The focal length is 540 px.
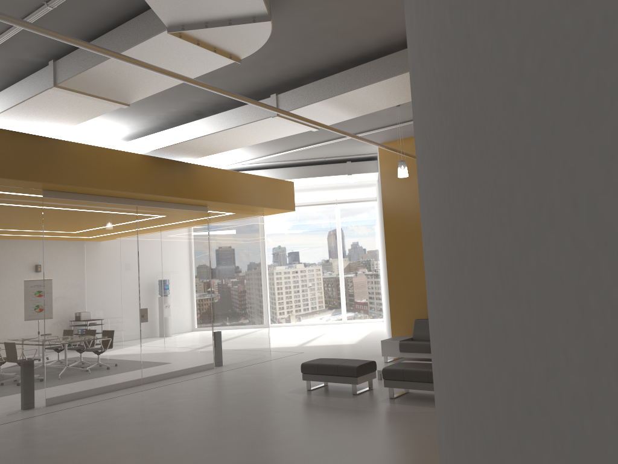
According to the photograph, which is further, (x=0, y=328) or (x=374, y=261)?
(x=374, y=261)

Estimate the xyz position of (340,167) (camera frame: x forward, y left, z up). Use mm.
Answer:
(12884, -748, 1562)

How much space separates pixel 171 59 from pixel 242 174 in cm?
551

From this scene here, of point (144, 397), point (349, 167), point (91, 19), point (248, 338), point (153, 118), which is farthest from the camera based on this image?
point (349, 167)

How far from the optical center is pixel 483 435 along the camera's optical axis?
1804 millimetres

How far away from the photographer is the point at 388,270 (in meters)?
11.4

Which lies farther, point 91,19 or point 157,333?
point 157,333

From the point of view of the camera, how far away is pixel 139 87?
21.4 ft

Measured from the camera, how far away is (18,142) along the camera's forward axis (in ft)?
24.9

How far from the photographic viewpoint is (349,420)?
6.21 metres

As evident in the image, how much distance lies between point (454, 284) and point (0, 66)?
666 cm

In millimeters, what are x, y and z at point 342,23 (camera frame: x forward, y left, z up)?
(6041, -378, 2347)

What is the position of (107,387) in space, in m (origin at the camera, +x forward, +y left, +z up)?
(8.84, 3.33, -2.57)

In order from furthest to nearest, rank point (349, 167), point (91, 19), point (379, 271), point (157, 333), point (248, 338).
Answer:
point (379, 271) → point (349, 167) → point (248, 338) → point (157, 333) → point (91, 19)

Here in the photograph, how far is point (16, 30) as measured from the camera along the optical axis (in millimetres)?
5684

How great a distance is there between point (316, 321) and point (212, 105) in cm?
1234

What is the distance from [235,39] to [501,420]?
479 centimetres

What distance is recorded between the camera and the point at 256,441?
5.60 meters

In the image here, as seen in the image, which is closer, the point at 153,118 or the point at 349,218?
the point at 153,118

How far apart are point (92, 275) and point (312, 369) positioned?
397cm

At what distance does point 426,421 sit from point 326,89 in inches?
170

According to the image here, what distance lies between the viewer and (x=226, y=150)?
9.52m

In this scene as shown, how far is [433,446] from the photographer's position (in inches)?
202
